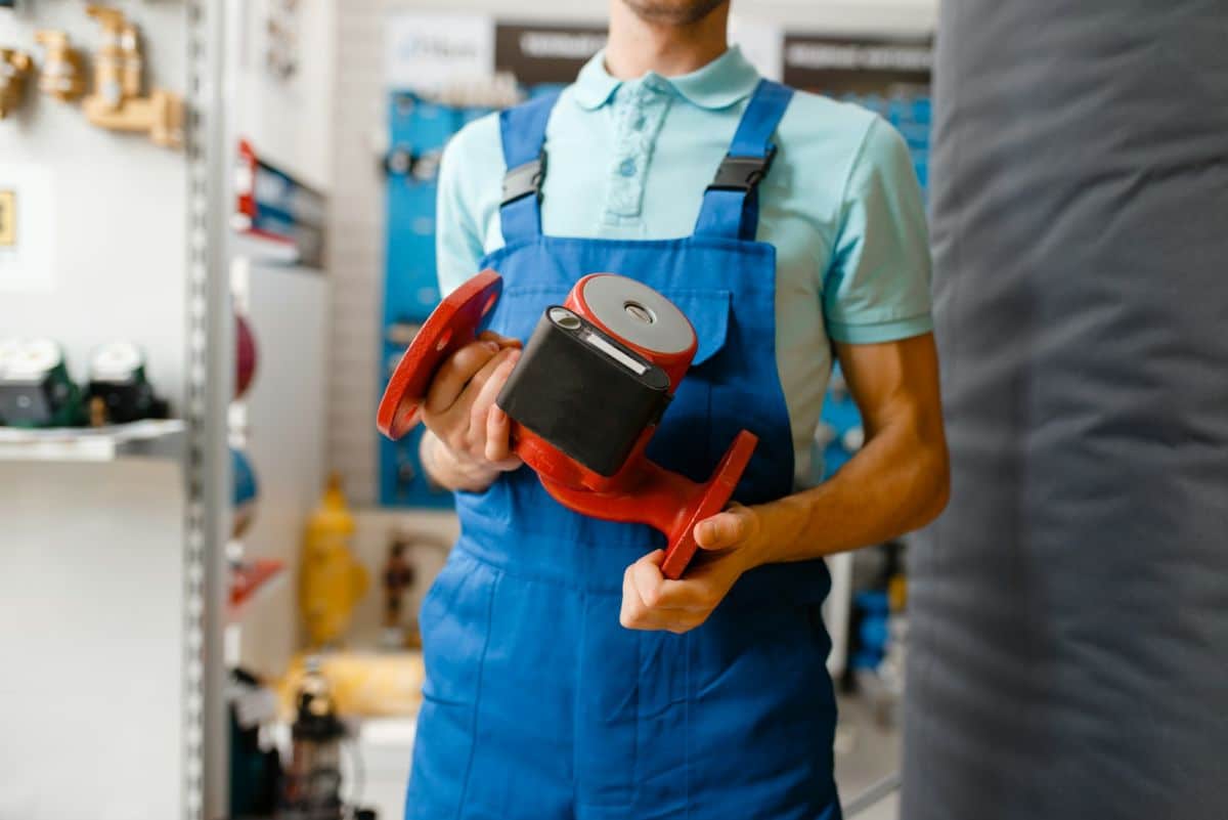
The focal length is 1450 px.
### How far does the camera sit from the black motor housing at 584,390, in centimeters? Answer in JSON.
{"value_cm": 112.2}

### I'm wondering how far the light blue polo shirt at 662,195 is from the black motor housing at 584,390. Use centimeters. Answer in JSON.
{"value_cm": 32.0}

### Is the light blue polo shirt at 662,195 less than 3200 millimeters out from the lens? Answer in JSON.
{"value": true}

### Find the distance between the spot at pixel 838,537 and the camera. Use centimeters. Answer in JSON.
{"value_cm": 130.3}

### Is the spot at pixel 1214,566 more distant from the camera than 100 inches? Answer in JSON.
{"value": false}

